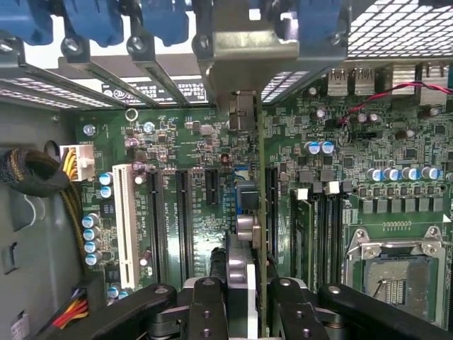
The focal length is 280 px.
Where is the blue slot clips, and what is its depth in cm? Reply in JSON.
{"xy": [93, 17], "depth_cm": 7.3}
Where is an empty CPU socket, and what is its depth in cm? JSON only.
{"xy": [396, 273], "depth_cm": 20.7}
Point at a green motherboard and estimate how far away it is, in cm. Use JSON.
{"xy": [190, 177], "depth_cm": 19.9}
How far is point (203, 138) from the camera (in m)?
0.196
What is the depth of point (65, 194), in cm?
18.5
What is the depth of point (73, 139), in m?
0.197
